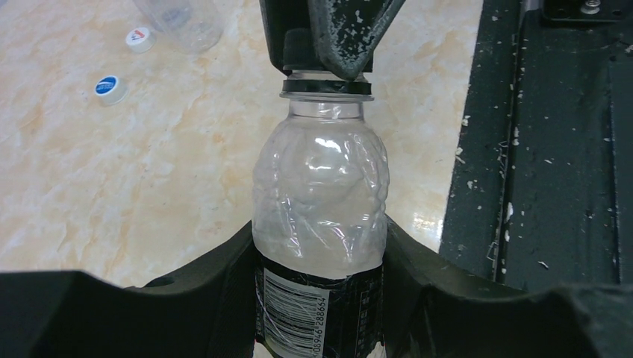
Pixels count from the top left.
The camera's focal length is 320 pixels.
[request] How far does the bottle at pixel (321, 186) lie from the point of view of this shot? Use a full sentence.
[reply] The bottle at pixel (321, 186) is at a depth of 9.9 cm.
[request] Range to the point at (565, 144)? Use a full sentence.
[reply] Along the camera's viewing axis, the point at (565, 144) is 23.6 cm out.
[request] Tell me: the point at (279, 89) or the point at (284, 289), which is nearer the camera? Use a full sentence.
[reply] Of the point at (279, 89) and the point at (284, 289), the one in front from the camera's view is the point at (284, 289).
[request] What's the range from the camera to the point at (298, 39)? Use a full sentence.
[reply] The distance between the lens and the point at (298, 39) is 9.9 cm.
